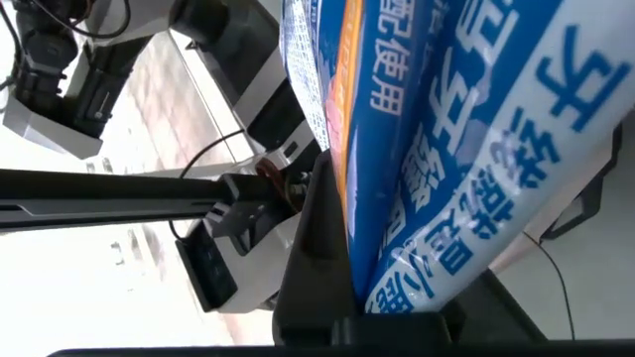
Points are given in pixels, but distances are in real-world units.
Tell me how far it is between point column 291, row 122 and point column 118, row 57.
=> 30.8 cm
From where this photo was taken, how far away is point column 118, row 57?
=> 53.8 cm
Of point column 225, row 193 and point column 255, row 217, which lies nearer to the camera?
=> Point column 225, row 193
